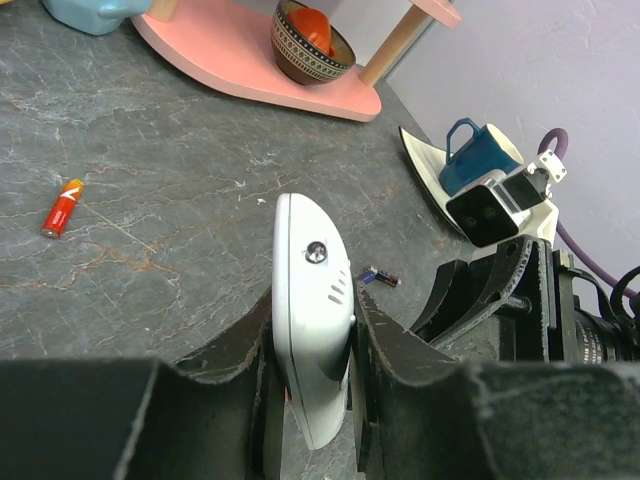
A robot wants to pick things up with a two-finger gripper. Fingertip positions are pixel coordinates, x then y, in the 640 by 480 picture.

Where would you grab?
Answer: [[32, 200], [91, 219]]

